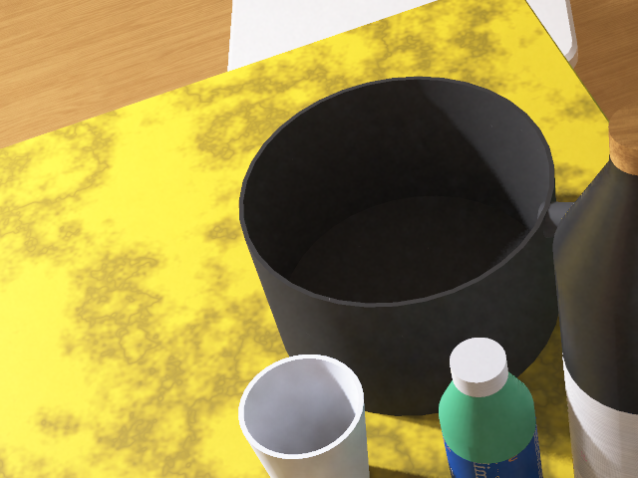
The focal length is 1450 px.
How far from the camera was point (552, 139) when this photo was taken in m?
1.072

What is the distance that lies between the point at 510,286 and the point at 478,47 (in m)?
0.342

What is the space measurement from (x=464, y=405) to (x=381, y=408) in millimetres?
159

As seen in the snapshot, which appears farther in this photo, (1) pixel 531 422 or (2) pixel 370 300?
(2) pixel 370 300

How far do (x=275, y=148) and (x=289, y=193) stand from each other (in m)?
0.043

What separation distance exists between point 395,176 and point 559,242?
0.358m

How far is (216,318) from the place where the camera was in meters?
1.015

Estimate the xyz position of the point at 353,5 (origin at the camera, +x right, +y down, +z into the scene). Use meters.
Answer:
(0.045, -0.305, 1.888)

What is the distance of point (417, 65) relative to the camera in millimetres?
1156

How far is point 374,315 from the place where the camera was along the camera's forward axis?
85.1 cm

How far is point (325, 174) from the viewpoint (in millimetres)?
1014

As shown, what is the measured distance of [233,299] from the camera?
1.024 m

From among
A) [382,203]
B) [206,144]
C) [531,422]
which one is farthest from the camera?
[206,144]

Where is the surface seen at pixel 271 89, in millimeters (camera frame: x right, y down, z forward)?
(-38, -121, 1168)

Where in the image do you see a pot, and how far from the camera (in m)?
(406, 232), 1.031 m

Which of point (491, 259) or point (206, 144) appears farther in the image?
point (206, 144)

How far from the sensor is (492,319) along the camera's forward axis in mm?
876

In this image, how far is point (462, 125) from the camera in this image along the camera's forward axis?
3.244 feet
